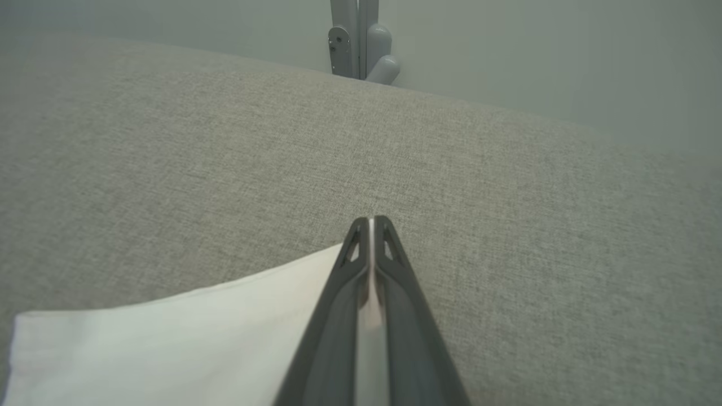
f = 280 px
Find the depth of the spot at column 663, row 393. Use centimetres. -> 9.0 cm.
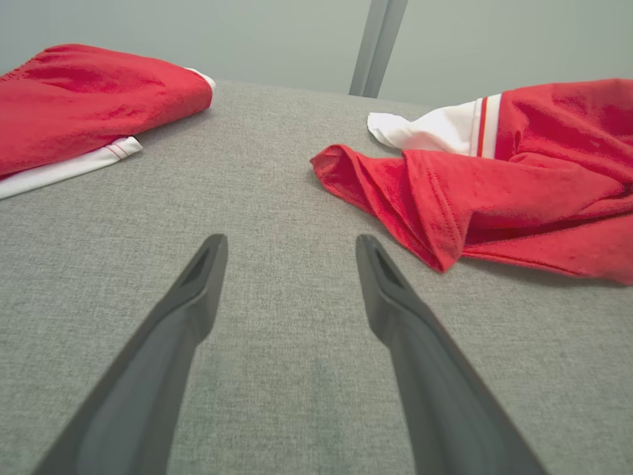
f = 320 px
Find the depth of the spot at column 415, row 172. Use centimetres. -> 20.2 cm.
